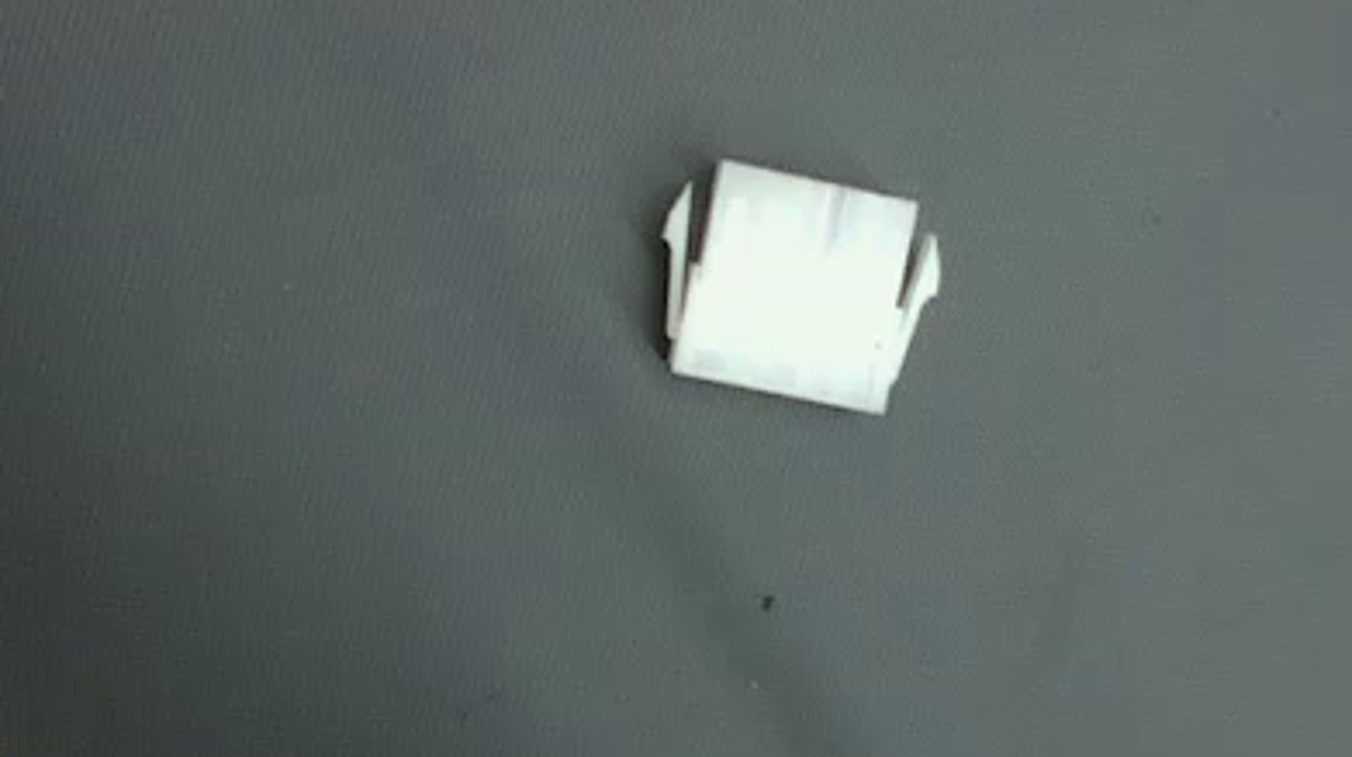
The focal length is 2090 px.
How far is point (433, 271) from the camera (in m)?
0.239
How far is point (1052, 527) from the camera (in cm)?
25.0
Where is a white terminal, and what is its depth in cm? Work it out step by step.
Pixel: (800, 288)
Opposite edges: (666, 260), (920, 312)
Apparent size = sqrt((920 - 666)**2 + (312 - 260)**2) = 259 px
Real size ~ 2.9 cm
Distance = focal length * real size / apparent size = 2090 * 2.9 / 259 = 23.4 cm
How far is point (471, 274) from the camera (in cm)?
23.9
